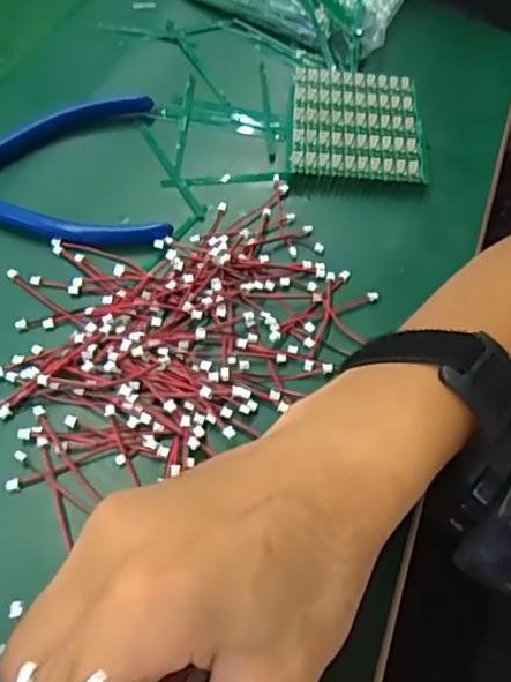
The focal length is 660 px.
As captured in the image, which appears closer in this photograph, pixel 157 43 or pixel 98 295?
pixel 98 295

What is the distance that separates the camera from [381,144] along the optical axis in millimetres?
375

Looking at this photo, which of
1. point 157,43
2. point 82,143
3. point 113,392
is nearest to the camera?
point 113,392

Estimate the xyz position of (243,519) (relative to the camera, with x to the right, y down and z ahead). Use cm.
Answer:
(-0.2, 4.7, 18.5)

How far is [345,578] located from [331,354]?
0.139 meters

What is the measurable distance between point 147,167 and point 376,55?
0.183 m

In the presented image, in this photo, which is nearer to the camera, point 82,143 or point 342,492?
point 342,492

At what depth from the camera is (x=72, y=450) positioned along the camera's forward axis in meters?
0.295

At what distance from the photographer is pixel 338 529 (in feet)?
0.638

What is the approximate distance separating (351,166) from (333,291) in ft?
0.266

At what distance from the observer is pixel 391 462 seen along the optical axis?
210mm

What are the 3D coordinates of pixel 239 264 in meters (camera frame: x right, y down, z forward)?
(-0.006, -0.040, 0.338)

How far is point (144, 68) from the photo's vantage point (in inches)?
16.38

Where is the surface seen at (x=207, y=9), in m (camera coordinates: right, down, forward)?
(-0.033, -0.235, 0.455)

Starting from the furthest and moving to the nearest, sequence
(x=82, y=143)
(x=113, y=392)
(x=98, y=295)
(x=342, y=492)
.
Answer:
(x=82, y=143) → (x=98, y=295) → (x=113, y=392) → (x=342, y=492)

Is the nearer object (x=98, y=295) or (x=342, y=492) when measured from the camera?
(x=342, y=492)

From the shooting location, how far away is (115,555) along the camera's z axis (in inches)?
6.89

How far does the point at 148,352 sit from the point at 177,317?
0.069 feet

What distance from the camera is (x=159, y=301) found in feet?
1.062

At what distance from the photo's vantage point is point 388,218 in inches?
14.19

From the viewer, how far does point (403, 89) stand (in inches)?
15.64

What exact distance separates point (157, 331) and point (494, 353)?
0.506ft

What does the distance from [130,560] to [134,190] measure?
249mm
